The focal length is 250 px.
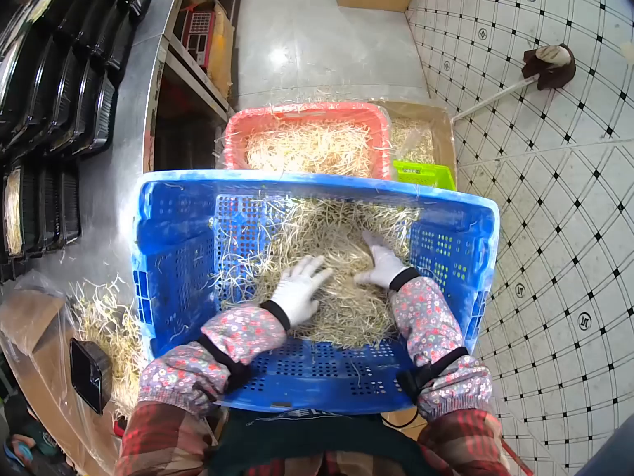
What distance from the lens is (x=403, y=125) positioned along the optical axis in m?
1.154

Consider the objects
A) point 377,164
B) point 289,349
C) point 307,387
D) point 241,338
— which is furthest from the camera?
point 377,164

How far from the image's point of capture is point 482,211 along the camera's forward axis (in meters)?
0.370

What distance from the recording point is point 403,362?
514mm

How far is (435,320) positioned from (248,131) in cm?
67.5

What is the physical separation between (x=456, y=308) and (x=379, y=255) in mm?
183

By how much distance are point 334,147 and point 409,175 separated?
0.533 metres

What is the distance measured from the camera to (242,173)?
31.8 centimetres

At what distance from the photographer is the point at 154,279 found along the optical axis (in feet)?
1.151

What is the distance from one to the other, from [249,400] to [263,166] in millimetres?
601

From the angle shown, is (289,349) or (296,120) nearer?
(289,349)

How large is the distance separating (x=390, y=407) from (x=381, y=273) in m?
0.260

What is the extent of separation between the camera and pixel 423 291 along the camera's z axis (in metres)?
0.383

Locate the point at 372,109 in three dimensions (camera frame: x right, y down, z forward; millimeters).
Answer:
(147, -338, 597)

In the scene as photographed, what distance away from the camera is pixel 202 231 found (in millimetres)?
570

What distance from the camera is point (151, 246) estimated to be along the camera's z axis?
1.170ft

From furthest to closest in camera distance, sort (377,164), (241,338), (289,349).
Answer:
(377,164) → (289,349) → (241,338)

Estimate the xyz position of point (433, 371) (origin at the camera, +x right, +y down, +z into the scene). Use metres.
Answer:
(0.177, 0.203, 0.318)

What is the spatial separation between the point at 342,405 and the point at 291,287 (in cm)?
23.8

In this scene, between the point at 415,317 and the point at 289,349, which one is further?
the point at 289,349

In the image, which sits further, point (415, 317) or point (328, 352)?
point (328, 352)

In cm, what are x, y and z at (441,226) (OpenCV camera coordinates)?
(26.8, -2.4, 50.3)

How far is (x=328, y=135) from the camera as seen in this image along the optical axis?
2.234ft
